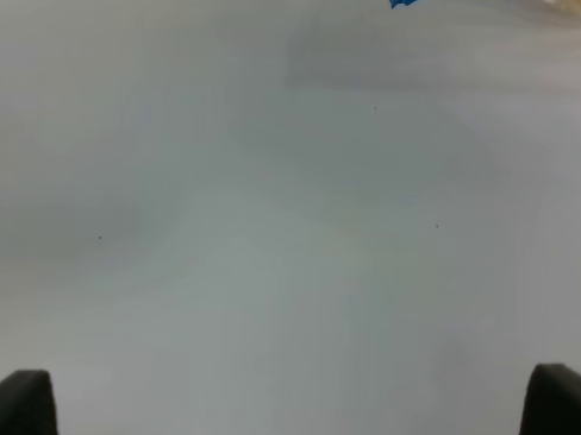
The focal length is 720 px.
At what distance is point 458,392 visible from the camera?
1.097 feet

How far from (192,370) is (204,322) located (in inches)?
0.97

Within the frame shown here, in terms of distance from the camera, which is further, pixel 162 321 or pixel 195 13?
pixel 195 13

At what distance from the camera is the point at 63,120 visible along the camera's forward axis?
1.345 ft

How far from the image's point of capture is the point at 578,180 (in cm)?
40.6

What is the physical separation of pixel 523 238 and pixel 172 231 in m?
0.18

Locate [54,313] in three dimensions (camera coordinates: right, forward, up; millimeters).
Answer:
(-114, 345, -46)

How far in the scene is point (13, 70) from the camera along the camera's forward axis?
16.89 inches

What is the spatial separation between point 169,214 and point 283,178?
65 mm

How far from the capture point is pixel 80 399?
10.9 cm

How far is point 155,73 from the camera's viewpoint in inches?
17.06

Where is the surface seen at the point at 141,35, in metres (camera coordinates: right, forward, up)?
(-0.092, 0.450, 0.113)

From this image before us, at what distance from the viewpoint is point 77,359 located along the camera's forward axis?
1.092ft

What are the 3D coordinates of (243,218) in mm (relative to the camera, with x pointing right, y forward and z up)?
(-25, 380, 0)

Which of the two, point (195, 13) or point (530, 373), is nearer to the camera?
point (530, 373)

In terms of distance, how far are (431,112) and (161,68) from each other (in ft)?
0.53

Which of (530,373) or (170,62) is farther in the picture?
(170,62)

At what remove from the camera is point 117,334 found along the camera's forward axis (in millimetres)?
341

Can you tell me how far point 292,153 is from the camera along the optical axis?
405 mm

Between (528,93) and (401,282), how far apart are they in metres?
0.15

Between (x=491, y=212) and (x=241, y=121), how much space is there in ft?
0.48
